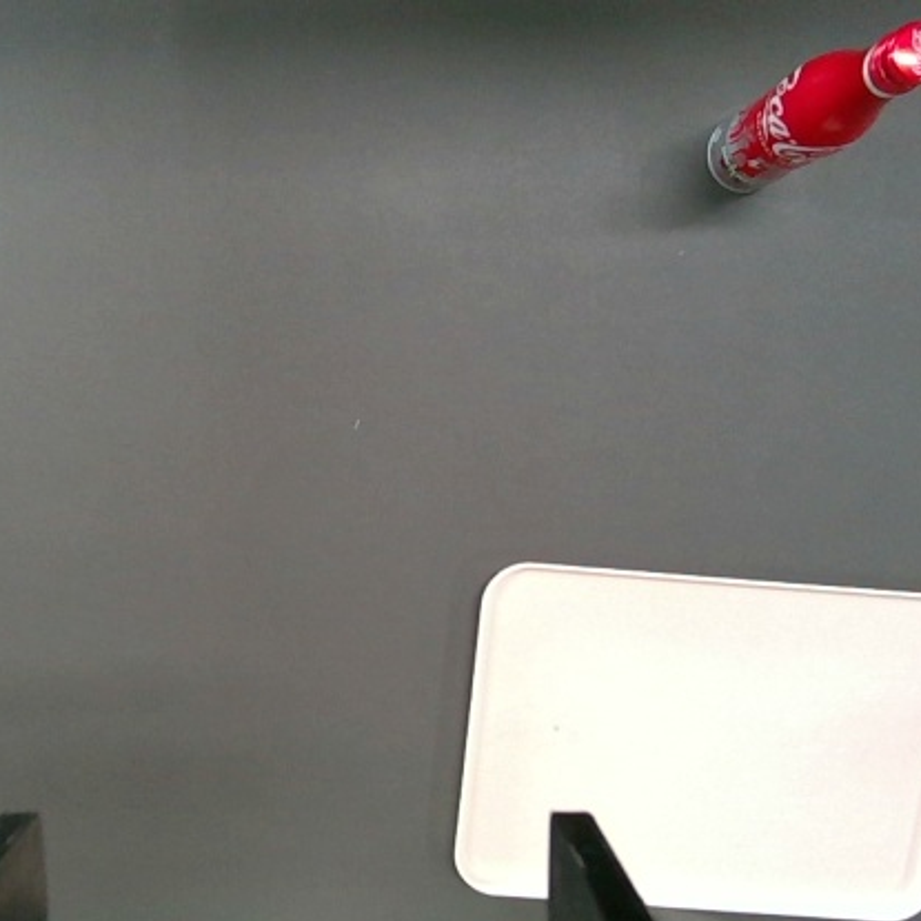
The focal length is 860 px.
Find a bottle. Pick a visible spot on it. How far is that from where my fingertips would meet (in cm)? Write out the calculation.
Where the fingertips would meet: pixel (287, 827), depth ≈ 15.5 cm
Bottle: pixel (826, 105), depth ≈ 44.6 cm
Ahead = object depth − fingertip depth = 44.6 − 15.5 = 29.1 cm
Right of the fingertips ≈ 26.6 cm
Down from the fingertips ≈ -27.9 cm
Total distance = √(ahead² + right² + down²) = √(29.1² + 26.6² + (-27.9)²) = 48.3 cm
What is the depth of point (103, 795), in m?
0.649
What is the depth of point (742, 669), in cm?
63.3
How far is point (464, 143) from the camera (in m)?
0.575
